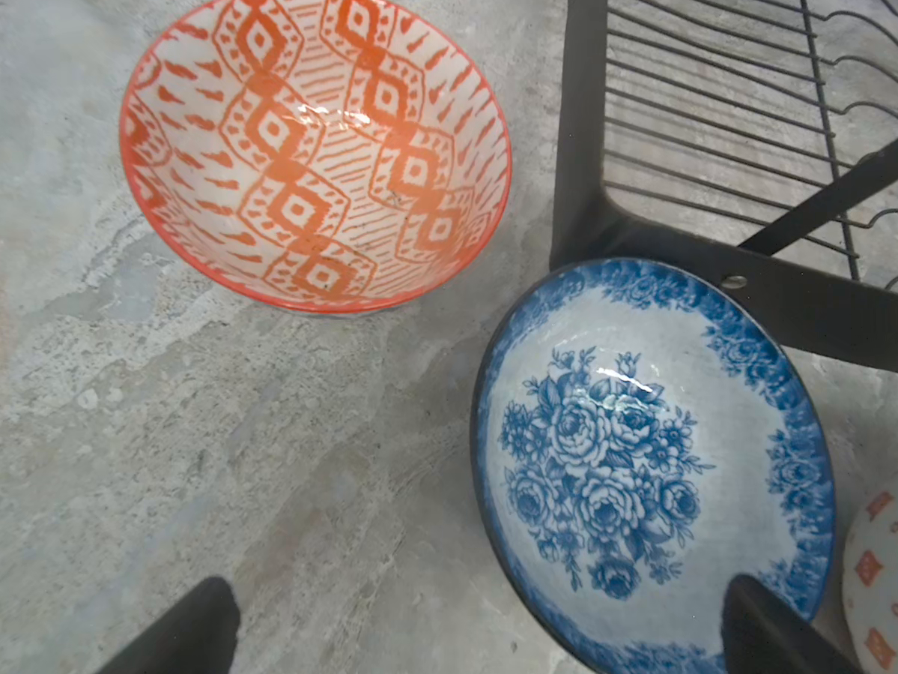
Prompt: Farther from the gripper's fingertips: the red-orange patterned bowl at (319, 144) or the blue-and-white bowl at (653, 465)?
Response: red-orange patterned bowl

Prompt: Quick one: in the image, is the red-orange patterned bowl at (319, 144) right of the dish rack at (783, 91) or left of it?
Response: left

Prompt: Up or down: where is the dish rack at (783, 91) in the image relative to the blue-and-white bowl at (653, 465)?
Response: up

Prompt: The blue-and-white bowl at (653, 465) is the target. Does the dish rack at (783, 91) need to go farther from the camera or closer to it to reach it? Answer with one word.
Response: closer

